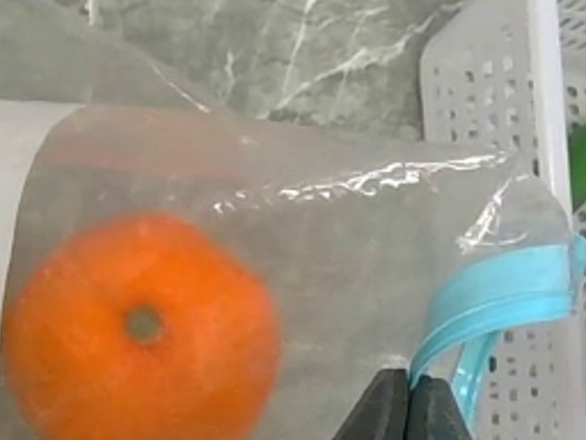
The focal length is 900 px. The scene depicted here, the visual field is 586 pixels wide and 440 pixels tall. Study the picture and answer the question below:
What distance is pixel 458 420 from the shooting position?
0.386 feet

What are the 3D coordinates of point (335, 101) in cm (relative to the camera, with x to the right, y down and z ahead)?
(1.9, -4.9, 38.1)

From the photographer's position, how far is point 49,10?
31.7 cm

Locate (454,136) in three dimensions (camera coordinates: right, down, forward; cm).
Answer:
(6.8, -3.5, 37.7)

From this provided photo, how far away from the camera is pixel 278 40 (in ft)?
1.206

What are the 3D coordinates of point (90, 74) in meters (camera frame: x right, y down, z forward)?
(-0.066, -0.048, 0.323)

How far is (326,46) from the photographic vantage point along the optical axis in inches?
14.99

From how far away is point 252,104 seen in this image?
0.357 m

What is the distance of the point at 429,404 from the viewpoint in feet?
0.407

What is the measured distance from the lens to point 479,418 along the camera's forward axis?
0.358 meters

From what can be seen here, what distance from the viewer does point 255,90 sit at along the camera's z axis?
0.359 metres

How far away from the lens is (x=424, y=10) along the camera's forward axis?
1.362ft
